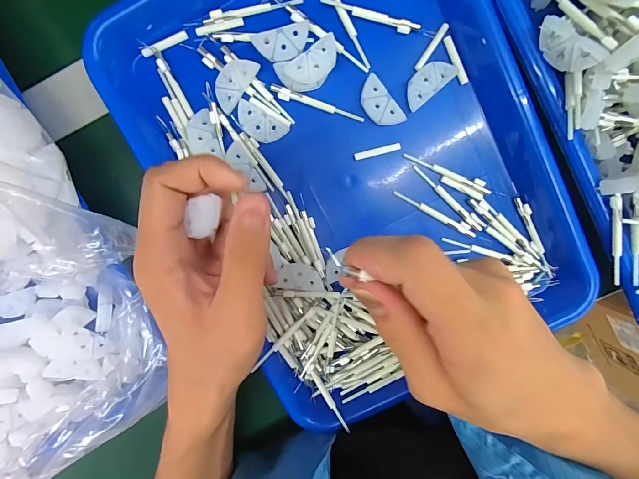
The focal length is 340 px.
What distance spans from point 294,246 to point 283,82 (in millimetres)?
118

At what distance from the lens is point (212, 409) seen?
0.187 metres

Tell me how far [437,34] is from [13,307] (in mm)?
375

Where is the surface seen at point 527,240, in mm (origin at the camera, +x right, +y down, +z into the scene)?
(159, 1, 260)

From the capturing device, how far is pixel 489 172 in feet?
0.840

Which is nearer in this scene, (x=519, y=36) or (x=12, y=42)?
(x=519, y=36)

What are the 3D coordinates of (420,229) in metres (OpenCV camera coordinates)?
(0.078, -0.008, 0.261)

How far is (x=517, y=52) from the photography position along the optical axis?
21.7 centimetres

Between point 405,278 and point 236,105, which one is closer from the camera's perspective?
point 405,278

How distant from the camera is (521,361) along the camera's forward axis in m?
0.142

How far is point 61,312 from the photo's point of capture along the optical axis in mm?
256

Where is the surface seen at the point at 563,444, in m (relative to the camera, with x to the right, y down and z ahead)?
(0.120, 0.101, 0.168)

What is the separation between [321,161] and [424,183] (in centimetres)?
7.9

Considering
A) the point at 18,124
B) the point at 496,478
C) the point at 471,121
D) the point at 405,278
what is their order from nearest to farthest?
the point at 405,278 → the point at 496,478 → the point at 18,124 → the point at 471,121

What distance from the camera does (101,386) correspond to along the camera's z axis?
8.91 inches

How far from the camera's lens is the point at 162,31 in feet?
0.760

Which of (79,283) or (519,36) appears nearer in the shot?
(519,36)

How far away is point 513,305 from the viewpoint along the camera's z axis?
14.1cm

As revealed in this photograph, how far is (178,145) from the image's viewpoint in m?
0.244

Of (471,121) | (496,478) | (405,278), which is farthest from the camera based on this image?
(471,121)

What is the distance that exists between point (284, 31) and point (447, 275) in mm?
196

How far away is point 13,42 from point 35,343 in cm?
22.6

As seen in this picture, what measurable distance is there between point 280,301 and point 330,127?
13.4 cm
